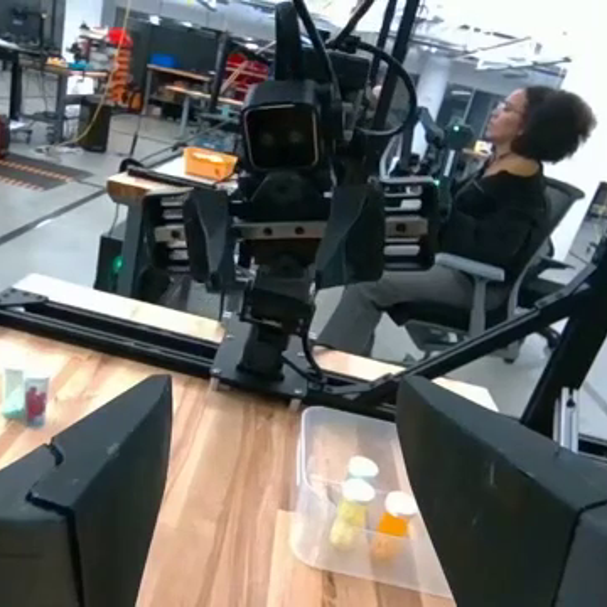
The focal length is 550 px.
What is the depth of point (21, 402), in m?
0.554
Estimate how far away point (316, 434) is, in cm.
63.4
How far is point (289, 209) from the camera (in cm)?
34.5
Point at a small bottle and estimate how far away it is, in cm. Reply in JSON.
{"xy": [359, 491], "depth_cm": 46.6}
